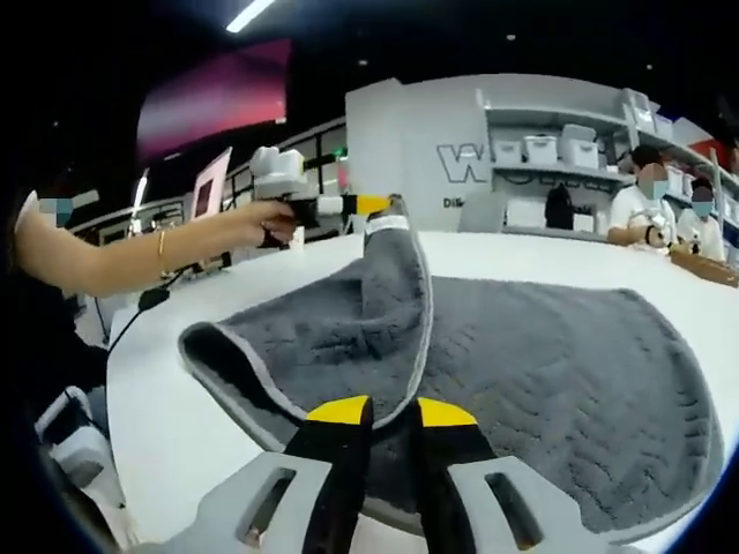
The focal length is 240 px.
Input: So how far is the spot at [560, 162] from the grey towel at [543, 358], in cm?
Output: Close to 228.2 centimetres.
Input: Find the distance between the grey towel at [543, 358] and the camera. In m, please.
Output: Estimated at 0.152 metres.
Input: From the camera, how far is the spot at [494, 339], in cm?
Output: I'd estimate 18.9 centimetres.
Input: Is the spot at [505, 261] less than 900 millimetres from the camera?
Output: yes
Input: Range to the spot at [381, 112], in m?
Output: About 2.382 metres.
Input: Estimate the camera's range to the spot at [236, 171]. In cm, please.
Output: Looks like 470.7 centimetres.
